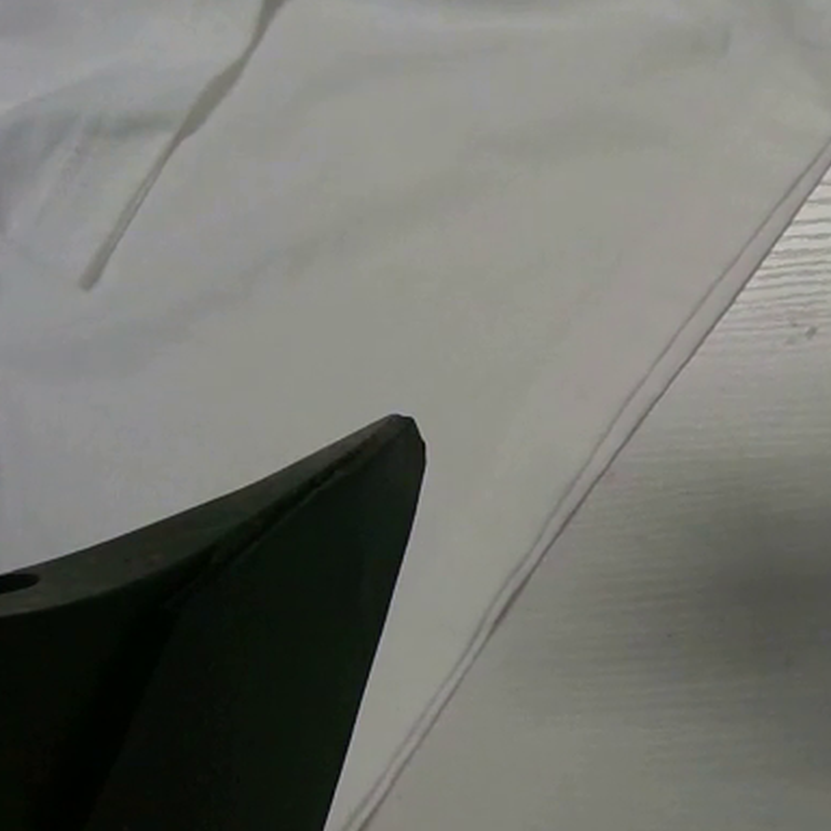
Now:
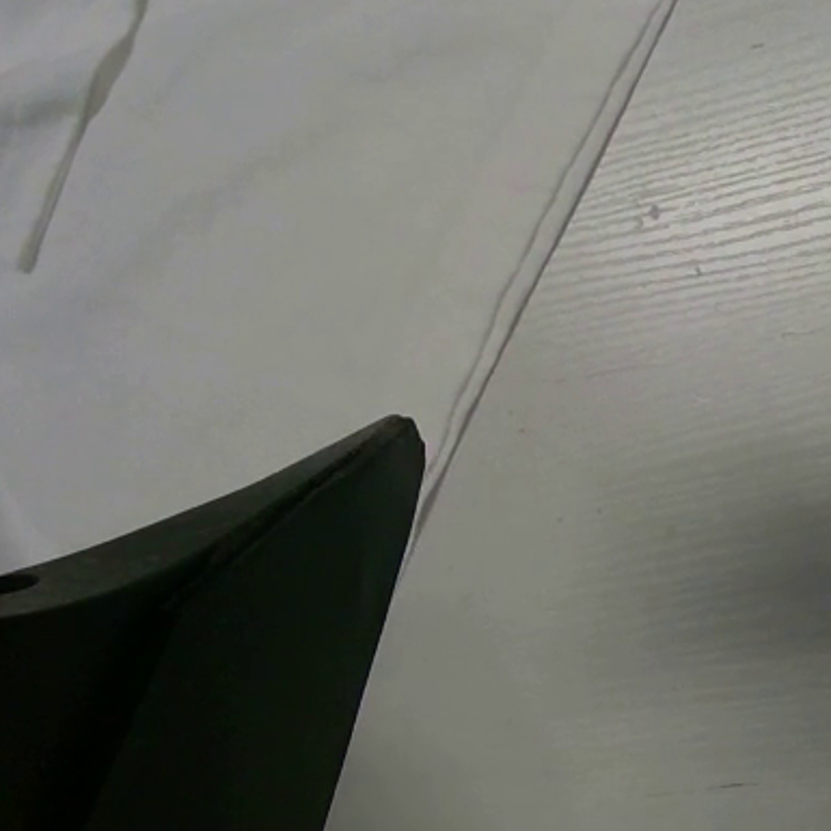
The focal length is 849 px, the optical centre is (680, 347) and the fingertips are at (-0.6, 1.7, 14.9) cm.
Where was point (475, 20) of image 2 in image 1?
[640, 110]
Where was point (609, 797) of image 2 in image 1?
out of view
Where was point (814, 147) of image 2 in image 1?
out of view
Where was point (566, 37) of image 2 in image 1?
[736, 145]
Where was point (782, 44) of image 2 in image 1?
out of view
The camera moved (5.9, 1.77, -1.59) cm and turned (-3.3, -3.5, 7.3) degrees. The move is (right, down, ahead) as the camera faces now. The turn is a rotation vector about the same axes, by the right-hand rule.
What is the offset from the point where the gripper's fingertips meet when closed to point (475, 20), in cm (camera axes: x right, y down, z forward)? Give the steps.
In image 1: (640, 110)
Lens distortion: small
Corrected for the turn = (640, 110) rotated by (3.3, 3.5, -7.3) degrees = (658, 61)
Disparity in x = 658 - 475 = 183 px
Pixels from centre = 658 - 680 = -22 px
Depth = (focal length · move right - pixels from centre · move ahead) / disparity = (849 · 5.9 - (-22) · (-1.59)) / 183 = (5009.1 - 34.98) / 183 = 4974.12 / 183 = 27.2 cm
Right of the camera = (x - centre x) · depth / focal length = (475 - 680) · 27.2 / 849 = -6.6 cm
Down from the camera = (y - centre y) · depth / focal length = (20 - 347) · 27.2 / 849 = -10.5 cm
Offset = (right, down, depth) - fingertips = (-6.6, -10.5, 27.2) - (-0.6, 1.7, 14.9) = (-6.0, -12.2, 12.3) cm
Between the fingers? no
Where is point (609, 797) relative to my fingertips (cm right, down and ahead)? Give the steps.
In image 1: out of view, so can't triangulate
Estimated depth ≈ 27.0 cm
Right of the camera ≈ -2.3 cm
Down from the camera ≈ 14.5 cm
Offset = (right, down, depth) - fingertips = (-2.3, 14.5, 27.0) - (-0.6, 1.7, 14.9) = (-1.7, 12.8, 12.1) cm
Between the fingers? no
